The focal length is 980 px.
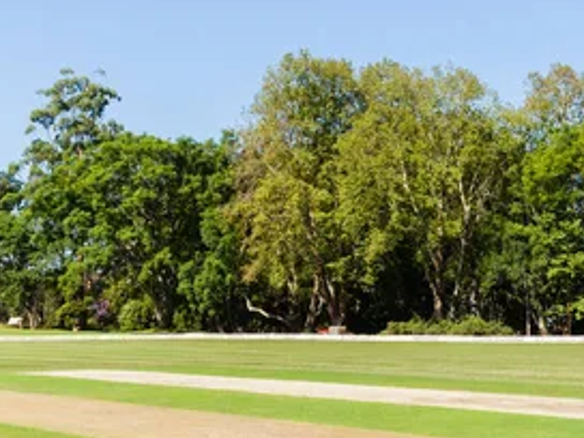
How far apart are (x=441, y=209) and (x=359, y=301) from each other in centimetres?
1496

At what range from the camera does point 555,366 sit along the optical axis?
32.2 m

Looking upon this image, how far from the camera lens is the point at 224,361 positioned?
3738cm

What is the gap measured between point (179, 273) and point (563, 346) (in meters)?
38.8

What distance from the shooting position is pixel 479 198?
223 ft

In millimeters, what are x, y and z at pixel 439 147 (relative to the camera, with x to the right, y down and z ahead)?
(9949, -4867, 65926)

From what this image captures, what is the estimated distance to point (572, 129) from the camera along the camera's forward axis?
214 feet

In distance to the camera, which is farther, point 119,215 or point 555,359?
point 119,215

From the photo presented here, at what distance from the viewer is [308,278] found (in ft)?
243

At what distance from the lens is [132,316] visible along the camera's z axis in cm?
8120

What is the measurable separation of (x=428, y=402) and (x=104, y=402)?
683 cm

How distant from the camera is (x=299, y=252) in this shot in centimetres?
6899

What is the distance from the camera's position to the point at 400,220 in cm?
6549

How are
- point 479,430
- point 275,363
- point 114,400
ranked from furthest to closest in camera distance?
point 275,363
point 114,400
point 479,430

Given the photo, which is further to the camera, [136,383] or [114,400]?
[136,383]

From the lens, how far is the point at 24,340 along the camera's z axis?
68.4 m

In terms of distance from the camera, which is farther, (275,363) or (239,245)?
(239,245)

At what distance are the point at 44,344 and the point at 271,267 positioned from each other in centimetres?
1683

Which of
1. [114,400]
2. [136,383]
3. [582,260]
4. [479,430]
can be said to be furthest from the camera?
[582,260]

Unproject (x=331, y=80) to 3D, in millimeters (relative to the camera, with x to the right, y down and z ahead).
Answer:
(2972, -10145, 72592)

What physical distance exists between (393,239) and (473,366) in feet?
108

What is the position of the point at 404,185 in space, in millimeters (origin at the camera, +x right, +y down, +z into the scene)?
(7589, -2240, 65645)

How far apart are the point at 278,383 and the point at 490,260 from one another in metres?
43.3
